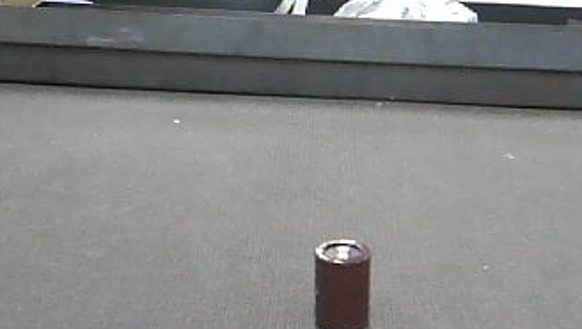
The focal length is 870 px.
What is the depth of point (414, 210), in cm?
62.4
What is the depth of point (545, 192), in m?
0.676
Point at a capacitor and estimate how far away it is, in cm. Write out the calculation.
Position in the image: (341, 285)
Edge pixels: (314, 286), (369, 286)
Size in pixels = 369 − 314 = 55 px
Real size ≈ 2.8 cm
Depth = focal length × real size ÷ size in pixels = 870 × 2.8 ÷ 55 = 44.3 cm
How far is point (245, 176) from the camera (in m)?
0.677
